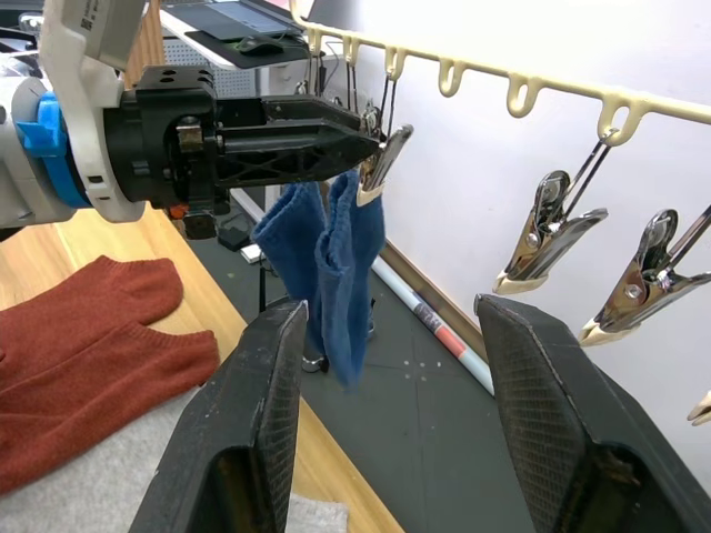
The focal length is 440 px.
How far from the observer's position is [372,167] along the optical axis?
0.723 feet

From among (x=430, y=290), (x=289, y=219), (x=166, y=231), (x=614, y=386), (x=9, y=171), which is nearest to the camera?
(x=614, y=386)

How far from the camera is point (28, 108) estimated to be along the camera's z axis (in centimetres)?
16.5

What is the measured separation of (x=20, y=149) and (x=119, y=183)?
35 mm

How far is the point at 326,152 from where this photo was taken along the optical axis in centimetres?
19.0

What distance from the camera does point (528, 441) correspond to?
0.075 m

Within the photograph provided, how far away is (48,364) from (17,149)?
8.68 inches

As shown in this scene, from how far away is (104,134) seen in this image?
0.165 metres

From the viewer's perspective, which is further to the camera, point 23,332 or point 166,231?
point 166,231

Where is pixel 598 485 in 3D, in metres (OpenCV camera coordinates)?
(0.033, 0.031, 0.060)

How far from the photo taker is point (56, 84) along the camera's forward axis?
0.149 meters

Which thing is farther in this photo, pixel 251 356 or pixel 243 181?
pixel 243 181

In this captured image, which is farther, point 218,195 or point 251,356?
point 218,195

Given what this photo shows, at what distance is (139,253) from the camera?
1.409 ft

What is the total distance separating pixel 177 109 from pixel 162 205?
0.155 ft

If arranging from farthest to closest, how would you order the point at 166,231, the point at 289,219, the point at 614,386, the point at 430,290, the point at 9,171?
the point at 430,290 → the point at 166,231 → the point at 289,219 → the point at 9,171 → the point at 614,386

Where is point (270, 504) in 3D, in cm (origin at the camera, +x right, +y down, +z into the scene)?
(-1.3, 3.7, 6.6)

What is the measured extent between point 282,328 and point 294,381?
0.012 meters

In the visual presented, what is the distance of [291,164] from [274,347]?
127mm

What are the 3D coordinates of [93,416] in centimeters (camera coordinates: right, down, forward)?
(-17.7, 10.3, 28.5)

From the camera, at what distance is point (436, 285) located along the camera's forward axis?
125.9 centimetres

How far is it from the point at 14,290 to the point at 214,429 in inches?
16.86

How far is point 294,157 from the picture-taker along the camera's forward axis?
186 millimetres
